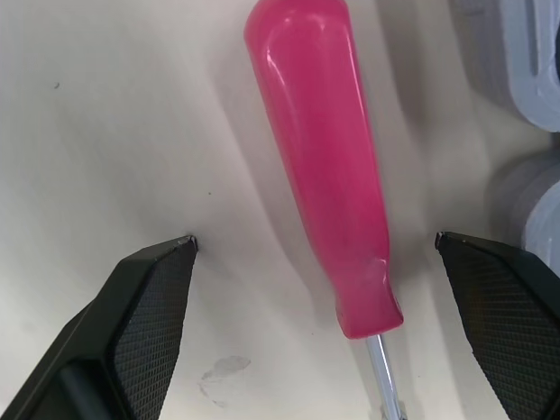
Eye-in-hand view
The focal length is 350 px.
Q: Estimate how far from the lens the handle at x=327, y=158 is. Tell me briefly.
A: Looks like 7.2 cm.
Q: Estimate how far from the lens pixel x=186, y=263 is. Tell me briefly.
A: Looks like 9.1 cm.
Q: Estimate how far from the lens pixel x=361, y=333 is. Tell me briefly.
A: Looks like 9.6 cm.
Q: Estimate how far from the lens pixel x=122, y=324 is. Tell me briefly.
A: Looks like 6.0 cm.
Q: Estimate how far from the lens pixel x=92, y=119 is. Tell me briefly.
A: Looks like 8.4 cm.
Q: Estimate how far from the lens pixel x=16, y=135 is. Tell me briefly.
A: Looks like 8.5 cm.
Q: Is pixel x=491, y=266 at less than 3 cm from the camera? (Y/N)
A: N
